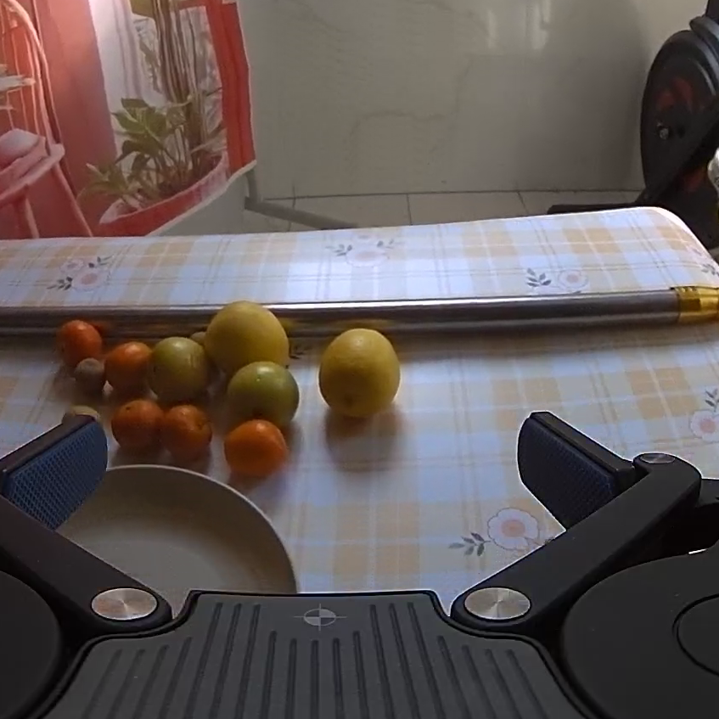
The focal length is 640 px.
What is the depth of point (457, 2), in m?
1.34
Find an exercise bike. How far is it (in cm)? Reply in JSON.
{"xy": [711, 126], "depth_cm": 97.7}
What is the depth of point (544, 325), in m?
0.46
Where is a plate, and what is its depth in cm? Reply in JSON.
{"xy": [173, 529], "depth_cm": 35.1}
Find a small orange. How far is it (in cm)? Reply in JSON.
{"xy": [254, 448], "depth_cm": 37.4}
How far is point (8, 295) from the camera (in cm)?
57.7
